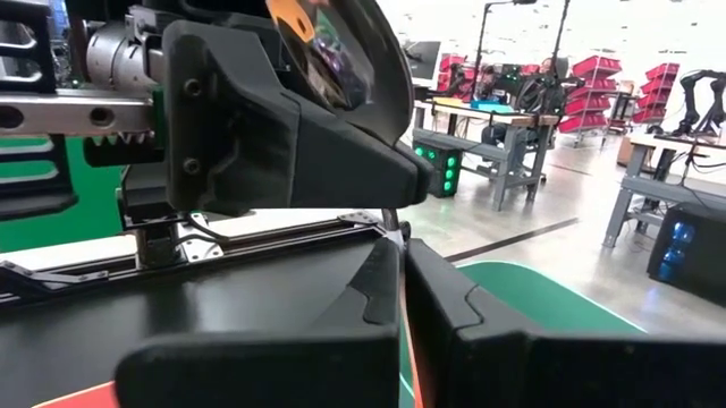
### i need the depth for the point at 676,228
Roughly 2.16 metres

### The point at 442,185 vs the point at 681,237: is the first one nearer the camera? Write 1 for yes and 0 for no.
0

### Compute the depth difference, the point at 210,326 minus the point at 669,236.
Roughly -1.75 metres

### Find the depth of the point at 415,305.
Roughly 0.09 metres

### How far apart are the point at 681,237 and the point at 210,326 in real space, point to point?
Roughly 2.67 metres

